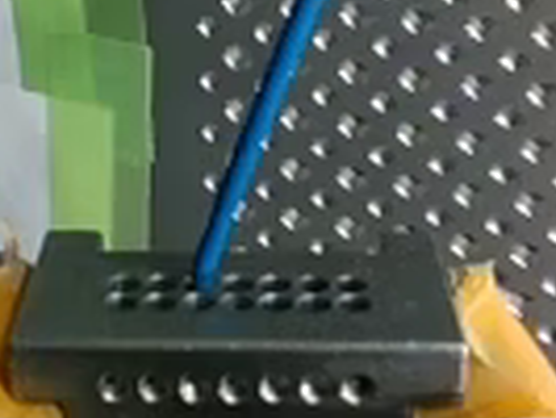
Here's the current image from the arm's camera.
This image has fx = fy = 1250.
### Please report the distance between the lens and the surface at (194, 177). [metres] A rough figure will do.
0.45

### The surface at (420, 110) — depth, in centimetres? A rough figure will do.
41

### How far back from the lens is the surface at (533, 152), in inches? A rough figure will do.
16

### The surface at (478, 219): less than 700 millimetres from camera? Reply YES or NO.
YES

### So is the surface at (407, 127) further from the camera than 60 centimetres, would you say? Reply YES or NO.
NO

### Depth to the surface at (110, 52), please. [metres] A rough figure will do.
0.43

